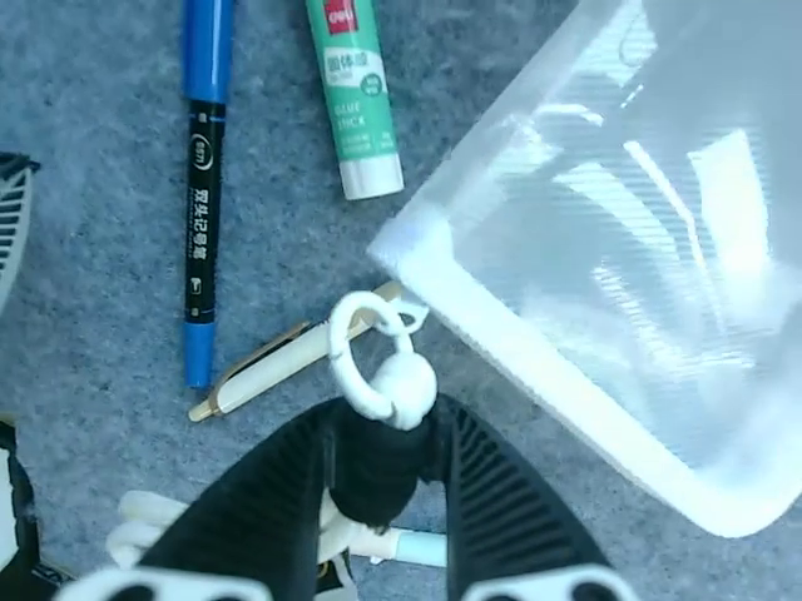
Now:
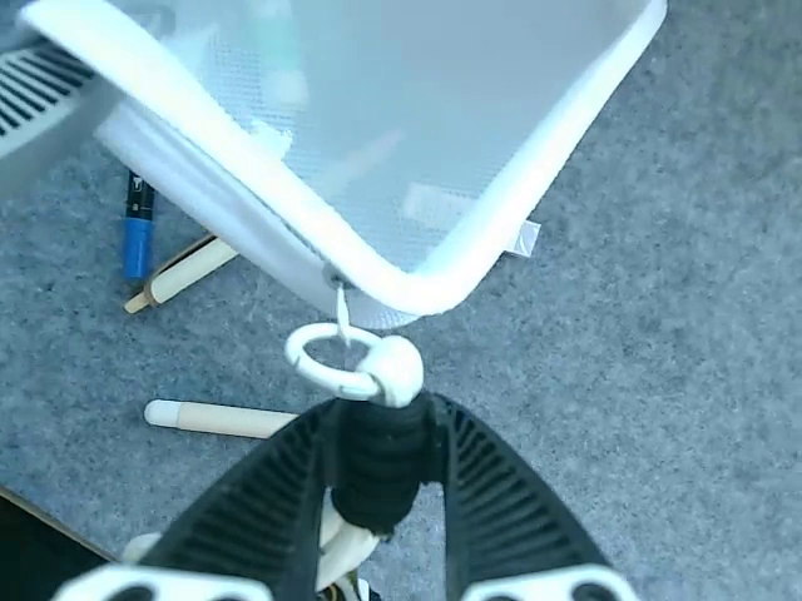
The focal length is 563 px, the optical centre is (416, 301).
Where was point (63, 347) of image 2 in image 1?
[125, 448]
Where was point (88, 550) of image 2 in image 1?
out of view
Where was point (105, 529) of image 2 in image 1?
out of view
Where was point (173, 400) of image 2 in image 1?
hidden
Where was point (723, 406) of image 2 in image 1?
out of view
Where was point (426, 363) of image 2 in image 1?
hidden
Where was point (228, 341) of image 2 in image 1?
hidden
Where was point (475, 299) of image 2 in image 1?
hidden
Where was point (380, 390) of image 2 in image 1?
moved
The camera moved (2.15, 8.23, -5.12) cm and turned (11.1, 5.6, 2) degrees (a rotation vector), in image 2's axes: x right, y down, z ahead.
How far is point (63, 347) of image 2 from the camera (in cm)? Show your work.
Same point in image 1: (125, 448)
Lens distortion: small
Without the rotation = (125, 448) rotated by (-11.1, -5.6, -2) degrees = (32, 599)
Shift in y = 599 − 347 = 252 px
Pixels from centre = 599 − 301 = 298 px
Depth = (focal length × move down − pixels from centre × move ahead) ÷ shift = (563 × 8.23 − 298 × (-5.12)) ÷ 252 = (4633.49 − (-1525.76)) ÷ 252 = 6159.25 ÷ 252 = 24.4 cm
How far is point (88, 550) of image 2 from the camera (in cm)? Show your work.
Same point in image 1: out of view, so can't triangulate
Depth ≈ 25.1 cm
